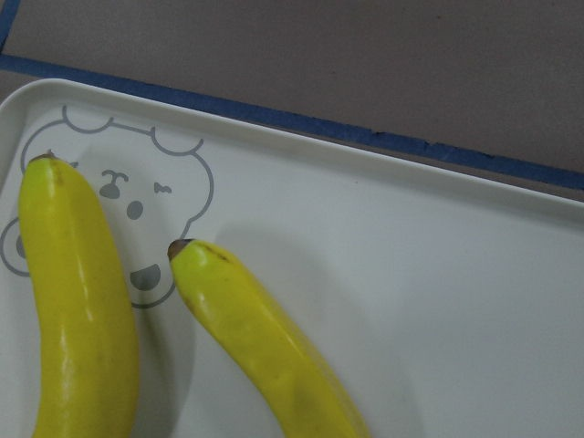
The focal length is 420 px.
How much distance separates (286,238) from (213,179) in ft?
0.175

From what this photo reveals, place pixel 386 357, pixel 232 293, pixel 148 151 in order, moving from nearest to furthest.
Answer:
pixel 232 293 < pixel 386 357 < pixel 148 151

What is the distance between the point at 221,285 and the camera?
193 mm

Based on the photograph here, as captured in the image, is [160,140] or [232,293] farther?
[160,140]

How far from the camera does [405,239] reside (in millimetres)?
227

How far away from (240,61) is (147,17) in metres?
0.065

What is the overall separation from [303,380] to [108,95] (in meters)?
0.187

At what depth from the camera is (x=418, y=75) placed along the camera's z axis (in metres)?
0.243

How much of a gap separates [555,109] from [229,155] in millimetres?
184

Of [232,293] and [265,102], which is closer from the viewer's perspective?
[232,293]

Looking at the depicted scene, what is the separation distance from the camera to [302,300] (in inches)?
8.83

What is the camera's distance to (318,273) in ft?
0.742

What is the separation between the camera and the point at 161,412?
0.715 ft

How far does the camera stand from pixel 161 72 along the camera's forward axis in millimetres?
250

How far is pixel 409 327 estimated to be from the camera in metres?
0.220

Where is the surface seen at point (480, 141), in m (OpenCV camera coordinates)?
(0.104, -0.044, 0.235)

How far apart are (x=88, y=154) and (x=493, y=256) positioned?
0.230 metres

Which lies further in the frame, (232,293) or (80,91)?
(80,91)

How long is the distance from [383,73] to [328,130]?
0.153ft

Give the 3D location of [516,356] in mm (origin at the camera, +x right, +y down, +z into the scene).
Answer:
(114, 69, 215)

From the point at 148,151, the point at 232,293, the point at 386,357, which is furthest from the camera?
the point at 148,151

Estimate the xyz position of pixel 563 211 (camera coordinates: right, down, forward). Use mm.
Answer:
(142, -5, 221)

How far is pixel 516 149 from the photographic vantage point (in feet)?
0.767
